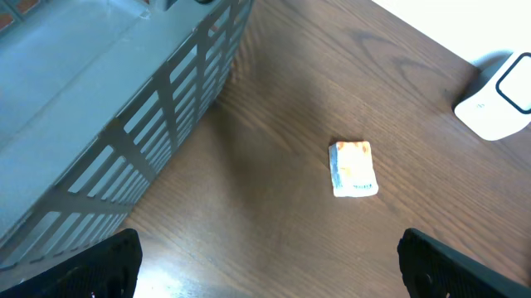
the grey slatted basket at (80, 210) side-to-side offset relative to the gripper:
left: 11 centimetres
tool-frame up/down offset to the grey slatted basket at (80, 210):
down: 3 centimetres
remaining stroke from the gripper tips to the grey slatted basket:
6 centimetres
